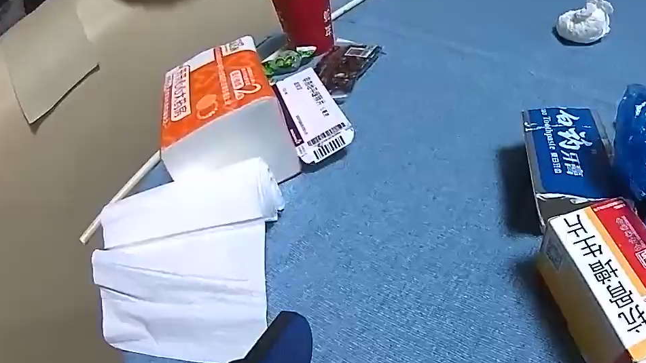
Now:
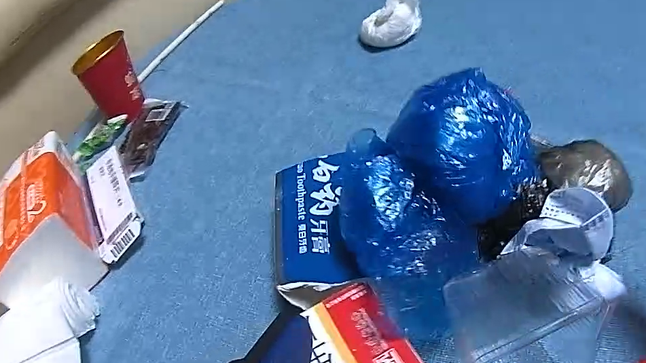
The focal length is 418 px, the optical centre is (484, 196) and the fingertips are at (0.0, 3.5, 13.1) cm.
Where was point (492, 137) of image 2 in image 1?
out of view
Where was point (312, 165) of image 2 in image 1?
[555, 112]
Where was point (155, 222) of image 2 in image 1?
[360, 140]
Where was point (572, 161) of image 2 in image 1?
out of view
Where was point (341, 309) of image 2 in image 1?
[606, 214]
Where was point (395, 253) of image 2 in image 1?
out of view
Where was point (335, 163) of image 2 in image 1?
[575, 114]
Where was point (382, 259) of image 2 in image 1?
out of view
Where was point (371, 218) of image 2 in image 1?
out of view
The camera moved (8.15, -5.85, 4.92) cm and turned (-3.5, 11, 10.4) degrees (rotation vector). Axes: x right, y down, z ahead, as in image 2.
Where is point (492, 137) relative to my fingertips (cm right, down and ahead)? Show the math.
Match in image 1: out of view, so can't triangulate
Estimated depth ≈ 17.3 cm
Right of the camera = (x - centre x) * depth / focal length = (492 - 484) * 17.3 / 418 = 0.3 cm
Down from the camera = (y - centre y) * depth / focal length = (137 - 196) * 17.3 / 418 = -2.4 cm
Offset = (right, down, depth) - fingertips = (0.3, -2.4, 17.3) - (0.0, 3.5, 13.1) = (0.3, -5.9, 4.2) cm
Is that point where the fingertips would close? no
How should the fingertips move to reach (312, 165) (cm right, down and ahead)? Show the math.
Match in image 1: (555, 112)
Lens distortion: too large to triangulate
Estimated depth ≈ 22.6 cm
Right of the camera ≈ -9.9 cm
Down from the camera ≈ -1.8 cm
Offset = (right, down, depth) - fingertips = (-9.9, -1.8, 22.6) - (0.0, 3.5, 13.1) = (-9.9, -5.3, 9.5) cm
Is that point where the fingertips would close? no
